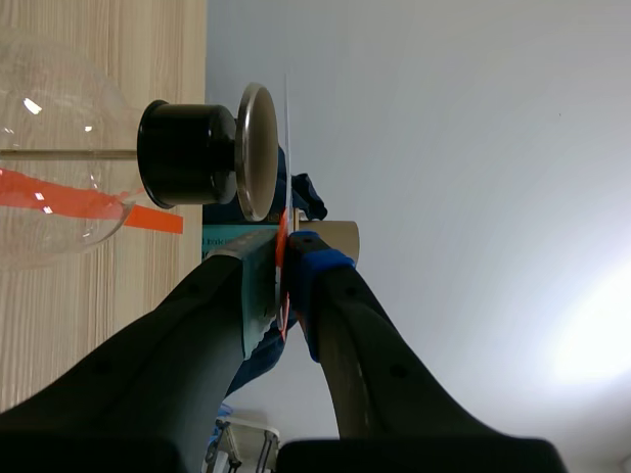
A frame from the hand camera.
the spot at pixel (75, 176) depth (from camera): 14 centimetres
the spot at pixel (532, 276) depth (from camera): 126 centimetres
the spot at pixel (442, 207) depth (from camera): 112 centimetres
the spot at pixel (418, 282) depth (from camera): 132 centimetres
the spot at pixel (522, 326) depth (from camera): 142 centimetres
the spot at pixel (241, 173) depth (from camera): 13 centimetres
